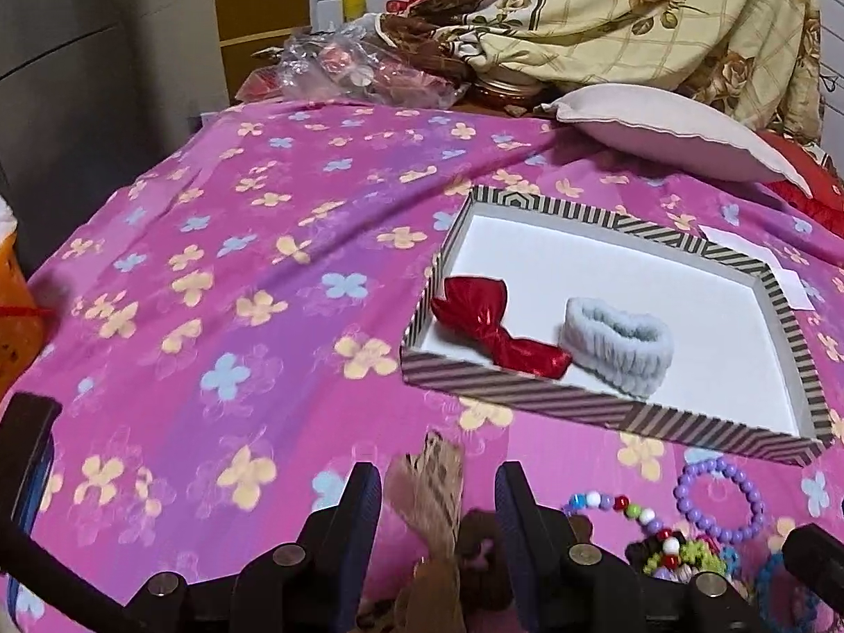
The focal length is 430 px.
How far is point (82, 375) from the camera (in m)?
0.272
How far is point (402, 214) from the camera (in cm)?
41.8
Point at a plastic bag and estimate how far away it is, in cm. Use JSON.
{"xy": [342, 62], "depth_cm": 74.0}
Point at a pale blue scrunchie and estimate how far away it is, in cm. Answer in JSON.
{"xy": [620, 343], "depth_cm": 25.3}
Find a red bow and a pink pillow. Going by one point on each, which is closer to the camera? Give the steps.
Red bow: pixel (495, 329), depth ≈ 28.3 cm
Pink pillow: pixel (668, 128), depth ≈ 44.3 cm
Depths: 28.3 < 44.3
Closer: red bow
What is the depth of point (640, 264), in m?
0.383
